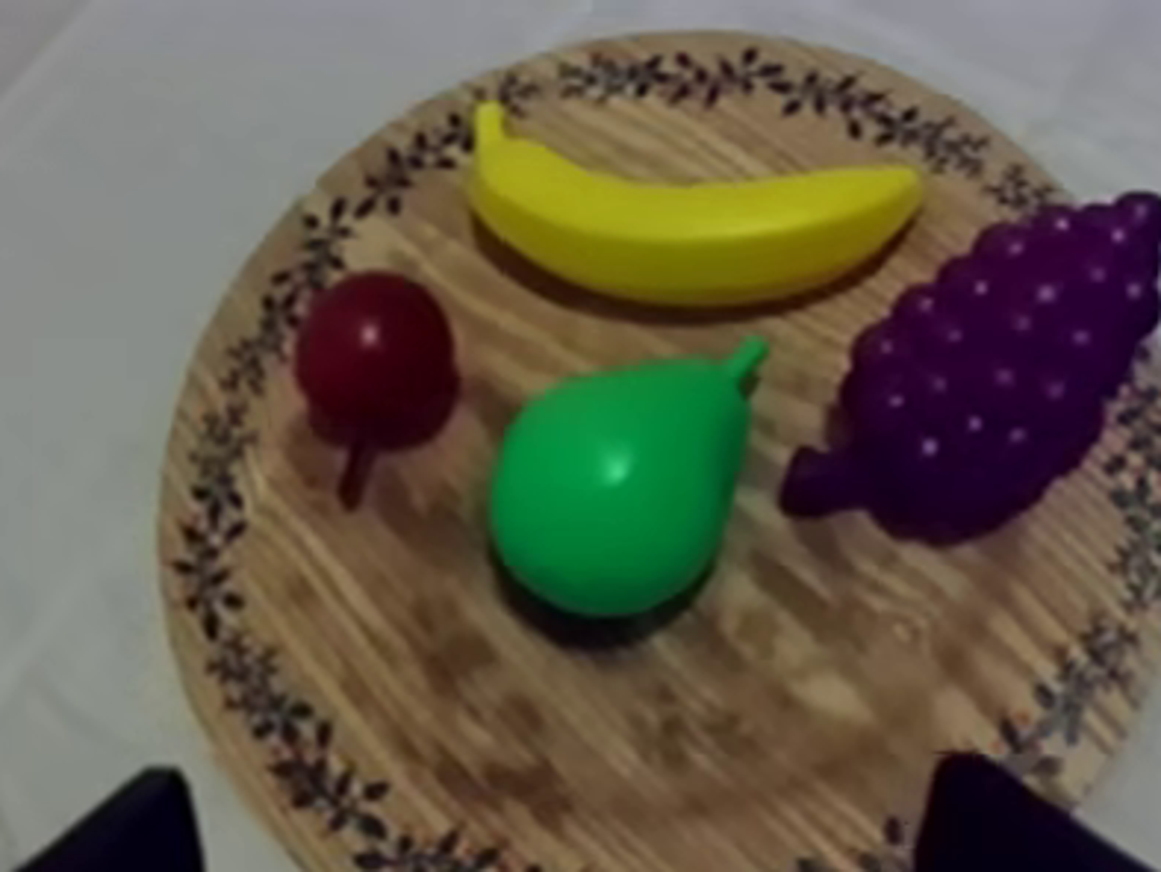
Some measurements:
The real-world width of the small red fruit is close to 0.05 m.
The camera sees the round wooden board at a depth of 0.32 m.
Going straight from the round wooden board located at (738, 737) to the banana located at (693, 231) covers 0.15 m.
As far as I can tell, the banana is 0.33 m from the camera.
